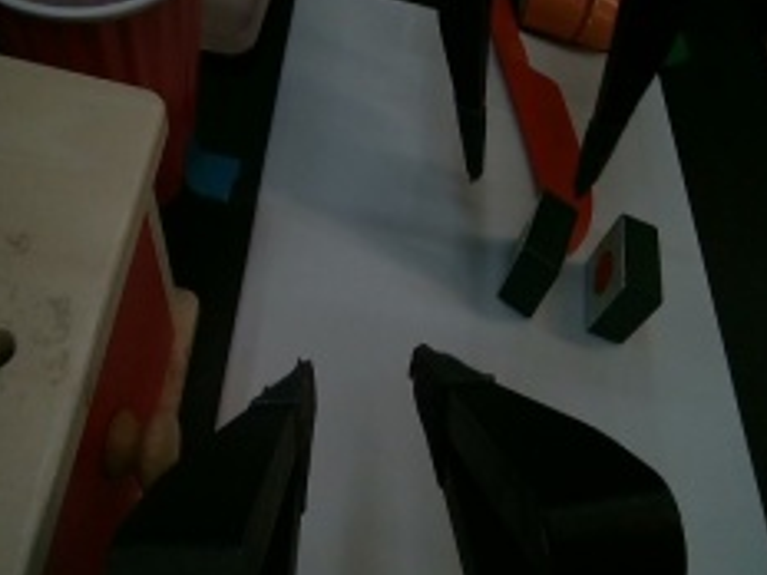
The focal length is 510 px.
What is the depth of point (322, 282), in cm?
25.2
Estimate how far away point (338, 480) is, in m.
0.217
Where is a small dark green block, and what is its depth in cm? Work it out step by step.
Location: (543, 249)
Opposite edges: (521, 245), (559, 264)
Size in pixels = sqrt((559 - 521)^2 + (264 - 245)^2) = 42 px
Real size: about 1.8 cm
Depth = focal length * real size / size in pixels = 510 * 1.8 / 42 = 21.9 cm
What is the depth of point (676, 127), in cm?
32.9
